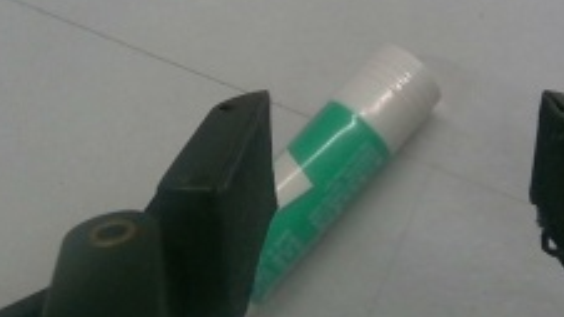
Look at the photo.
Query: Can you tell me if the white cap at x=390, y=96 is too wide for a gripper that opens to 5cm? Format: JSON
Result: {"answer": false}
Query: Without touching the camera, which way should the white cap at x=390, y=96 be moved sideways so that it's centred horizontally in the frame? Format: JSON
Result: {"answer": "left"}
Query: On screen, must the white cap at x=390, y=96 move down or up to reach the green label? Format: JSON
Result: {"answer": "down"}
